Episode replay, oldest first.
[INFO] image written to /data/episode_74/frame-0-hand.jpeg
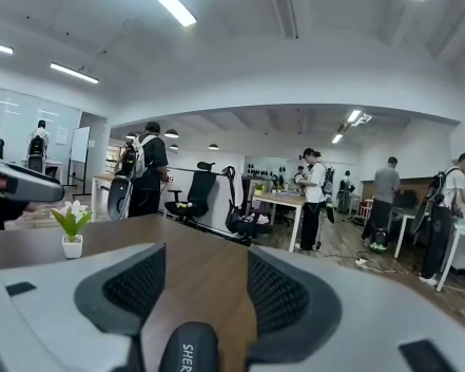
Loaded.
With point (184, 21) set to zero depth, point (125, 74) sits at 2.04 metres.
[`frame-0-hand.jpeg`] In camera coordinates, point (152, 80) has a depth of 3.18 metres.
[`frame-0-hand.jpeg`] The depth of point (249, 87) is 2.31 metres.
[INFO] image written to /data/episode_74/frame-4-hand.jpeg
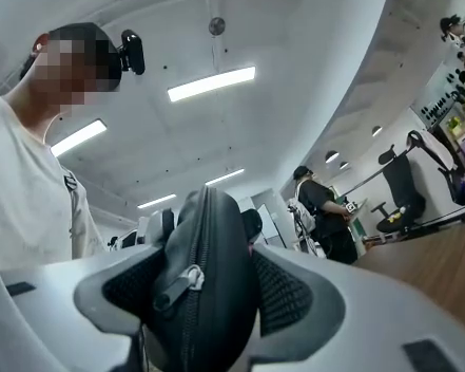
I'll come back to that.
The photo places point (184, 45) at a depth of 1.77 metres.
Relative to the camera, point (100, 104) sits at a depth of 1.98 metres.
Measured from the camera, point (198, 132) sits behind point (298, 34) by 1.73 metres.
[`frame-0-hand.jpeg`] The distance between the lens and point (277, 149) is 4.80 metres.
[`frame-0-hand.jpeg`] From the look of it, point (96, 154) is 3.78 metres from the camera.
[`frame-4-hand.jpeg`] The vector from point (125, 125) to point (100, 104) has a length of 0.67 metres.
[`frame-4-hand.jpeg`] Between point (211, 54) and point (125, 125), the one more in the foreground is point (211, 54).
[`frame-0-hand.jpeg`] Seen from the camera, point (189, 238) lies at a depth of 0.62 metres.
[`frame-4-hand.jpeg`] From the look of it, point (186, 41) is 1.73 metres from the camera.
